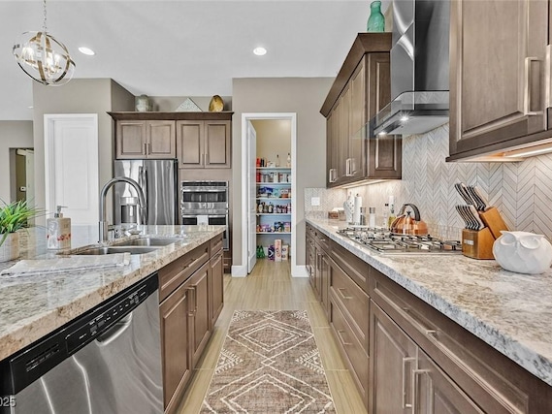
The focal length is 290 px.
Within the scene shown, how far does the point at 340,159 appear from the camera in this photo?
11.1ft

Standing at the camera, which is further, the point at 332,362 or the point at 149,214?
the point at 149,214

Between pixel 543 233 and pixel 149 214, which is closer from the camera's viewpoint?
pixel 543 233

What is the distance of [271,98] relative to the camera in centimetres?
433

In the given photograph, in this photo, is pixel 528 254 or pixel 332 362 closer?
pixel 528 254

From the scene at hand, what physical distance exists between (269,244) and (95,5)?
4335mm

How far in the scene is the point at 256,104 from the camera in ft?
14.2

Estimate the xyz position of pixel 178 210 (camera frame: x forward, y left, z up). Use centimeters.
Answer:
(459, 158, -6)

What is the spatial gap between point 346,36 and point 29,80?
16.1 ft

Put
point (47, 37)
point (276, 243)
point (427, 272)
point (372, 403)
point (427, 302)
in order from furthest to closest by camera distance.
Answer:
point (276, 243), point (47, 37), point (372, 403), point (427, 272), point (427, 302)

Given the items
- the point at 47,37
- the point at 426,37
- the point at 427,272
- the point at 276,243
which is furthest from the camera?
the point at 276,243

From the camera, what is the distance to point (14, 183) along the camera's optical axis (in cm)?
672

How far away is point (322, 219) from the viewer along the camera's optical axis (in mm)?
4085

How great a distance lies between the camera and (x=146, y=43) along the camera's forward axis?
3382 millimetres

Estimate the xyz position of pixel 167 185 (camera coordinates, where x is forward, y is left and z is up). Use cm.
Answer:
(456, 173, 34)

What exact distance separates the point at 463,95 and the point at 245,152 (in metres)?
3.34

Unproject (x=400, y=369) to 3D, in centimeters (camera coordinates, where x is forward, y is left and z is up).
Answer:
(107, -46, -60)

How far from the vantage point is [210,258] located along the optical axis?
7.47 feet

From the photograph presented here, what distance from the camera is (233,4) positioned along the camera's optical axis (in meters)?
2.72

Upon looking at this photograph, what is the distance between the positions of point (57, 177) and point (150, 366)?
4561 millimetres

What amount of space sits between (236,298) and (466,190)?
2.74 meters

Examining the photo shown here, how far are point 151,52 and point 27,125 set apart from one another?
17.2ft

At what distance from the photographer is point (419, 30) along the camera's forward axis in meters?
1.91
